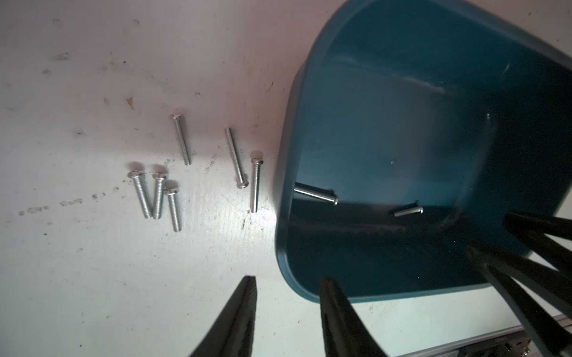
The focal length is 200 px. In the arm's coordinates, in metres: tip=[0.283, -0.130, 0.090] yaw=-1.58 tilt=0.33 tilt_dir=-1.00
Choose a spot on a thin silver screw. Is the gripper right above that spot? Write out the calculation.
Thin silver screw: at (243, 182)
Going straight down, the gripper lands at: (276, 259)
Gap right in the image ~ -0.012 m
Gap up in the image ~ 0.026 m
Image right, in the arm's axes = (cos(yaw), sin(yaw)) = (cos(-1.58), sin(-1.58)) = (-0.009, -1.000)
Image up, in the arm's axes = (-sin(yaw), cos(yaw)) = (1.000, -0.009)
Move = gap right * image right + gap up * image up = -0.012 * (-0.009, -1.000) + 0.026 * (1.000, -0.009) = (0.026, 0.012) m
New position = tip + move = (0.283, -0.130) + (0.026, 0.012) = (0.309, -0.118) m
Distance to move = sqrt(0.026**2 + 0.012**2) = 0.029 m
Lined up (within 0.02 m)? 0.029 >= 0.02, so no
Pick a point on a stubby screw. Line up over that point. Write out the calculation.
Stubby screw: at (159, 176)
Going straight down, the gripper lands at: (276, 259)
Gap right in the image ~ -0.068 m
Gap up in the image ~ 0.036 m
Image right, in the arm's axes = (cos(yaw), sin(yaw)) = (cos(-1.58), sin(-1.58)) = (-0.009, -1.000)
Image up, in the arm's axes = (-sin(yaw), cos(yaw)) = (1.000, -0.009)
Move = gap right * image right + gap up * image up = -0.068 * (-0.009, -1.000) + 0.036 * (1.000, -0.009) = (0.037, 0.068) m
New position = tip + move = (0.283, -0.130) + (0.037, 0.068) = (0.320, -0.062) m
Distance to move = sqrt(0.037**2 + 0.068**2) = 0.077 m
Lined up before the move (within 0.02 m)? 0.077 >= 0.02, so no
